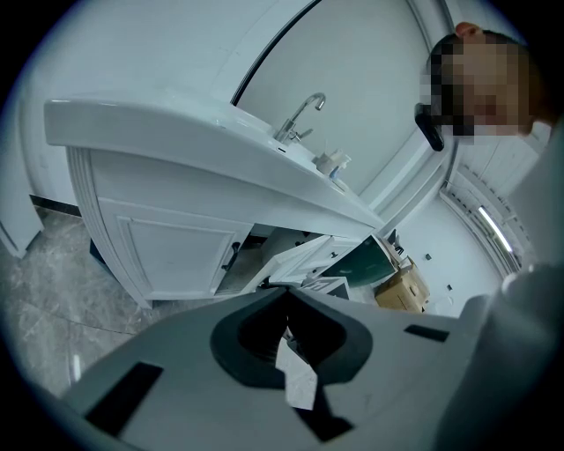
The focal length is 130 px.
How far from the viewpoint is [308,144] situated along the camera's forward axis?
0.79 m

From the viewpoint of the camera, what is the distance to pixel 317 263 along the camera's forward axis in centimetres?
59.2

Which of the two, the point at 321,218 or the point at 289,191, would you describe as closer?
the point at 289,191

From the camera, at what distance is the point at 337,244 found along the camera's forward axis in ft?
1.63

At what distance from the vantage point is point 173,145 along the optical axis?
92 mm

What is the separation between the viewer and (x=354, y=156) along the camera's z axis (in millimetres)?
1000

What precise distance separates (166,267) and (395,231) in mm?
3217

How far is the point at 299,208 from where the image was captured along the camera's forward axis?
27.2 centimetres

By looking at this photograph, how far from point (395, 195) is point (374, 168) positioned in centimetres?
112.6

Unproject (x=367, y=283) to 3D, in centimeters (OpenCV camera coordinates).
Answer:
(71.8, 52.3, 99.0)

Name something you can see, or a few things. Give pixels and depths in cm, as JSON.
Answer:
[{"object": "sink counter", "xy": [175, 140], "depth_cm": 9.0}]

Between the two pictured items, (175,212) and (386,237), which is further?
(386,237)

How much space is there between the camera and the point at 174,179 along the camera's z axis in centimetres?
13.8

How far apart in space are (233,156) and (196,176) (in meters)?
0.07

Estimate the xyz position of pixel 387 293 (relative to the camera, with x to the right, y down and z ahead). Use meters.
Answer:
(1.364, 0.947, 1.395)

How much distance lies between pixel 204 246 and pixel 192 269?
0.12m

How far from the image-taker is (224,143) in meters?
0.11

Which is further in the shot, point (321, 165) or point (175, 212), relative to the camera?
point (321, 165)
